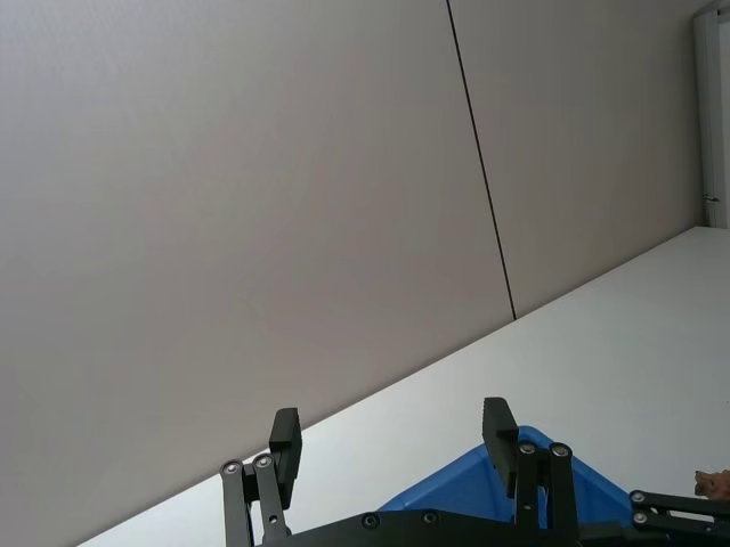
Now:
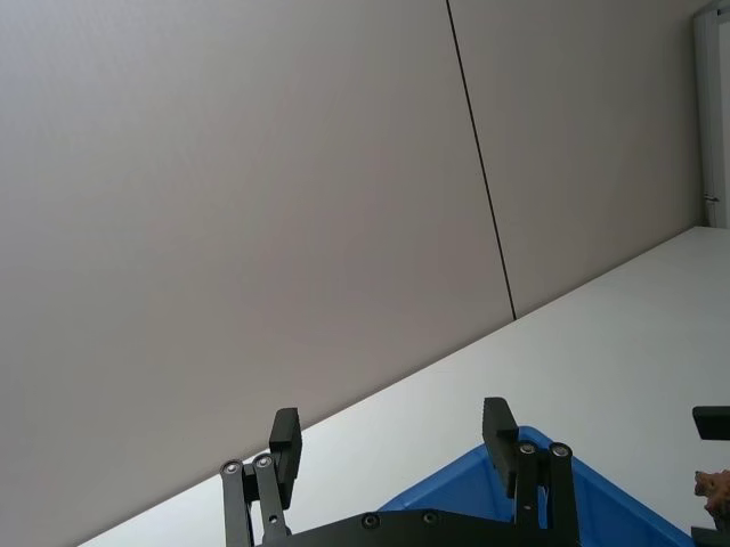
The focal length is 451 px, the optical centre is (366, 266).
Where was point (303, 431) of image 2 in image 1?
[304, 431]
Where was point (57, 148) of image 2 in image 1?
[58, 147]
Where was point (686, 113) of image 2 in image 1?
[686, 113]
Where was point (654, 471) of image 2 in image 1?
[654, 470]
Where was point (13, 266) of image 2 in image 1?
[13, 265]
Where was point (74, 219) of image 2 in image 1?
[75, 218]
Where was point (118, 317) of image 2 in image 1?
[118, 316]
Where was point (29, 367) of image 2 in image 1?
[29, 366]
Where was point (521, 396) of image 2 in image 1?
[522, 394]
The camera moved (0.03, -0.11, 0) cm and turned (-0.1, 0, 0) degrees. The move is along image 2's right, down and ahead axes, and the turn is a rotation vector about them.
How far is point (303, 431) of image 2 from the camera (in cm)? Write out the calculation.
In image 1: (304, 431)
Lens distortion: small
With the camera's turn undone = (304, 431) rotated by (0.1, 0, 0) degrees = (304, 430)
Shift in x = 304 - 303 = 1 px, too small to triangulate
Depth ~ 55.6 cm
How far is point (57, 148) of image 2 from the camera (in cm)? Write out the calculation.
In image 1: (58, 147)
Lens distortion: small
With the camera's turn undone = (58, 147) rotated by (0.1, 0, 0) degrees = (58, 146)
Shift in y = 146 - 148 = -2 px, too small to triangulate
Depth ~ 42.2 cm
